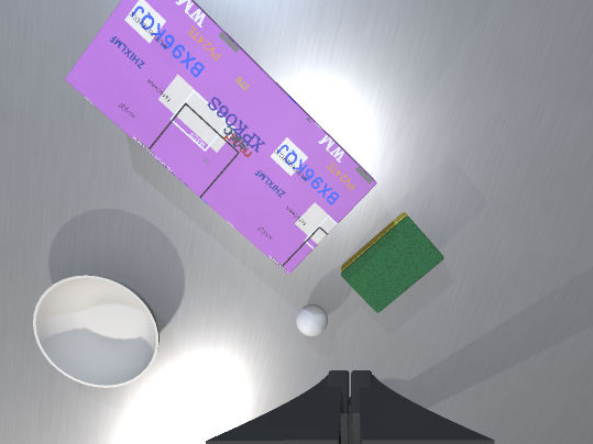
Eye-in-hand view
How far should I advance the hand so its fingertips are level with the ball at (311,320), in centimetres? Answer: 28
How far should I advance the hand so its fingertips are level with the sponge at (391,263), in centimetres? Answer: 28
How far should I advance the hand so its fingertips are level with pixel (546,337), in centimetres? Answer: 32
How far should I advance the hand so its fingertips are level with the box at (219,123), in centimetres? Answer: 23
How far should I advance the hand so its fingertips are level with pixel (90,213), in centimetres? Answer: 31
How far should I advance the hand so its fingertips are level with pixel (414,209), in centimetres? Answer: 31
